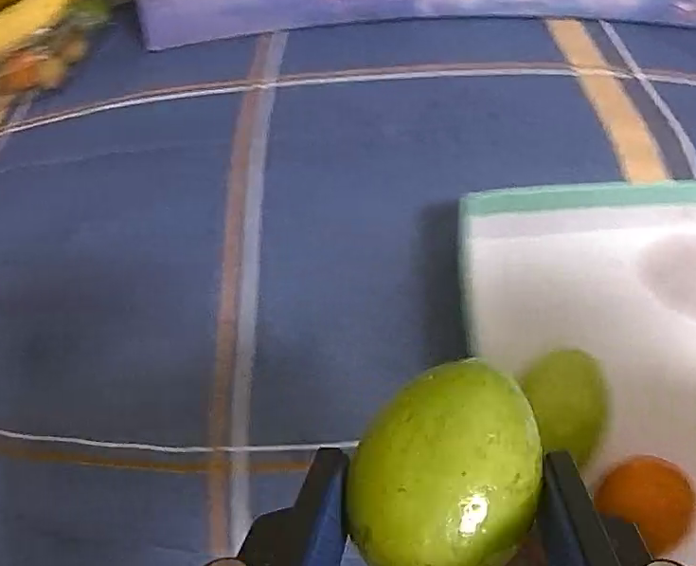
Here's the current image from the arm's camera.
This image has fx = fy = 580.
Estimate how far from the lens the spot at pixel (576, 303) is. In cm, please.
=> 24.8
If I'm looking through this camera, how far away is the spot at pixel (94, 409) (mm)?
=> 245
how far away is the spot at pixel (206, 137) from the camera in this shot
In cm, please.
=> 32.9
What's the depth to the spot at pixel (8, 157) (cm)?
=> 34.8
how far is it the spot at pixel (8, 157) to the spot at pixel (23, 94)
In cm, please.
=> 7.9
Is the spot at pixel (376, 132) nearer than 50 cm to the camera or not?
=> Yes
